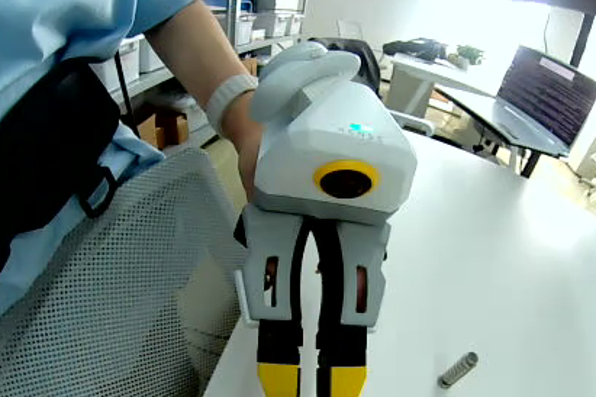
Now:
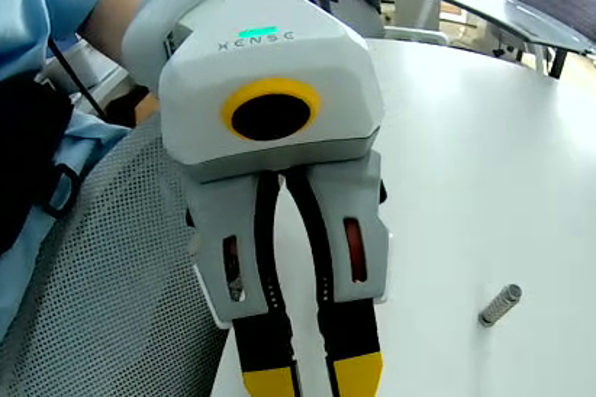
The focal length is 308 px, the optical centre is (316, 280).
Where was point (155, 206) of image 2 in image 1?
[169, 236]
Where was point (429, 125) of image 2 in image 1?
[410, 212]
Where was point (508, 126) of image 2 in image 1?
[477, 221]
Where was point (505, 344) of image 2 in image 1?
out of view
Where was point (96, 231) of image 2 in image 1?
[113, 242]
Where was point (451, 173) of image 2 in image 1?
[424, 257]
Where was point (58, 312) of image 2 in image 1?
[60, 309]
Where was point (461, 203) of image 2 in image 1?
[430, 284]
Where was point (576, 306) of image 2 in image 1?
[522, 376]
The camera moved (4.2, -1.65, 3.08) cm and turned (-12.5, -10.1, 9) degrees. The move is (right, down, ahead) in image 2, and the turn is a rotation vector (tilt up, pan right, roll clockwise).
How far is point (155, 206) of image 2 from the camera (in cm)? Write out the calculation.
Match in image 1: (169, 236)
Lens distortion: too large to triangulate
Estimated depth ~ 24.1 cm
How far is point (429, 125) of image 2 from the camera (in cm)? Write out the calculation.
Match in image 1: (410, 212)
Lens distortion: too large to triangulate
Estimated depth ~ 35.5 cm
